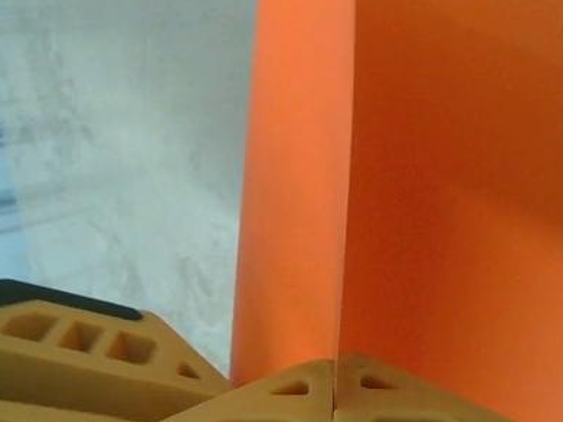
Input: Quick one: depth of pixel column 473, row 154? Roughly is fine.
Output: 11 cm
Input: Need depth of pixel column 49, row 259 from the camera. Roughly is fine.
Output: 52 cm
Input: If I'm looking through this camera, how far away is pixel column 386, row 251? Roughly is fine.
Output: 13 cm
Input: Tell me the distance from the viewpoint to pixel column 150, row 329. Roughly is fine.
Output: 14 cm
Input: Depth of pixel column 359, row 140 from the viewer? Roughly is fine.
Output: 13 cm
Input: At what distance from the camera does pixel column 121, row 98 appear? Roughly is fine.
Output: 28 cm
